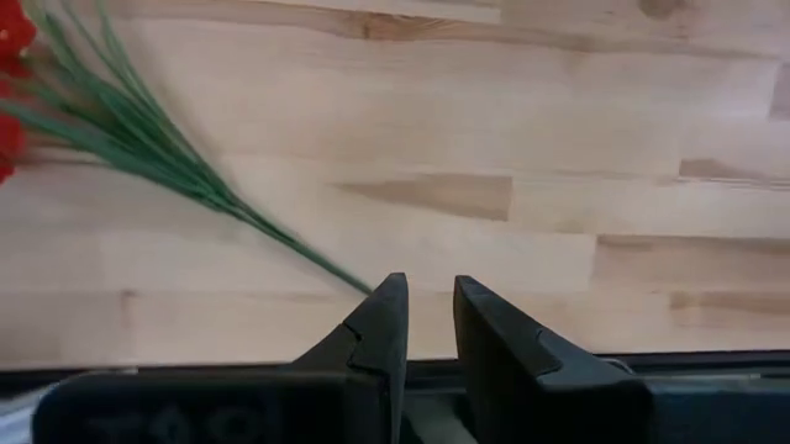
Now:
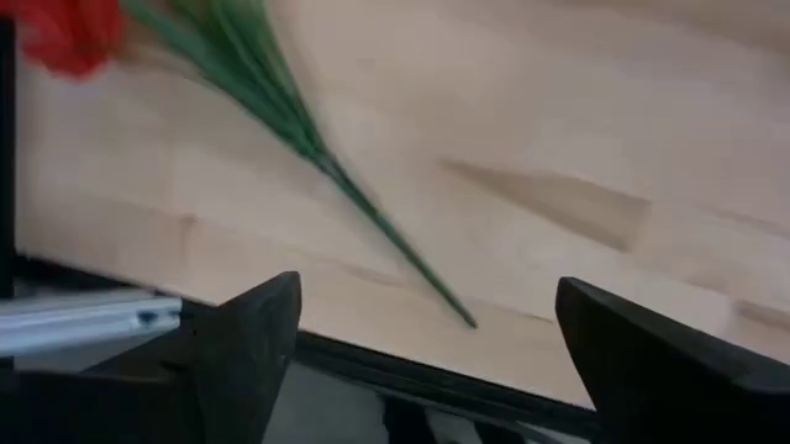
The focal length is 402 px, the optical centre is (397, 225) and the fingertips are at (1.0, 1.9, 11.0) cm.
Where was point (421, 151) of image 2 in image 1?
[317, 180]
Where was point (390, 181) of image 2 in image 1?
[300, 213]
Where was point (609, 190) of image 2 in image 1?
[477, 176]
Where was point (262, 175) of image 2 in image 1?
[186, 237]
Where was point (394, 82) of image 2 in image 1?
[281, 130]
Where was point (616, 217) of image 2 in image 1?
[489, 195]
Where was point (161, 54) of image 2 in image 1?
[67, 155]
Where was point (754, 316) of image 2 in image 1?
[611, 243]
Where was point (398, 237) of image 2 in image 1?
[319, 258]
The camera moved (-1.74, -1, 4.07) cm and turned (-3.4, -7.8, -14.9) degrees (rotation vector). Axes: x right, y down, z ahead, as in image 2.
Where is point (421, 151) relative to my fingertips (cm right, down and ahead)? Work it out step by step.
Match in image 1: (317, 180)
Lens distortion: small
Corrected for the turn = (317, 180) rotated by (3.4, 7.8, 14.9) degrees = (389, 145)
Disparity in x = 389 - 421 = -32 px
Pixels from centre = 389 - 397 = -8 px
Depth = (focal length * move right - pixels from centre * move ahead) / disparity = (402 * (-1.74) - (-8) * 4.07) / (-32) = (-699.48 - (-32.56)) / (-32) = -666.92 / (-32) = 20.8 cm
Right of the camera = (x - centre x) * depth / focal length = (421 - 397) * 20.8 / 402 = 1.2 cm
Down from the camera = (y - centre y) * depth / focal length = (151 - 225) * 20.8 / 402 = -3.8 cm
From the fingertips = (right, down, depth) - fingertips = (1.2, -3.8, 20.8) - (1.0, 1.9, 11.0) = (0.2, -5.7, 9.8) cm
Between the fingers? no
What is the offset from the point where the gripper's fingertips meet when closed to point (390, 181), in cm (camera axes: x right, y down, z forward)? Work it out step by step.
Match in image 1: (300, 213)
Lens distortion: small
Corrected for the turn = (300, 213) rotated by (3.4, 7.8, 14.9) degrees = (365, 173)
Disparity in x = 365 - 390 = -25 px
Pixels from centre = 365 - 397 = -32 px
Depth = (focal length * move right - pixels from centre * move ahead) / disparity = (402 * (-1.74) - (-32) * 4.07) / (-25) = (-699.48 - (-130.24)) / (-25) = -569.24 / (-25) = 22.8 cm
Right of the camera = (x - centre x) * depth / focal length = (390 - 397) * 22.8 / 402 = -0.4 cm
Down from the camera = (y - centre y) * depth / focal length = (181 - 225) * 22.8 / 402 = -2.5 cm
From the fingertips = (right, down, depth) - fingertips = (-0.4, -2.5, 22.8) - (1.0, 1.9, 11.0) = (-1.4, -4.4, 11.8) cm
Between the fingers? no
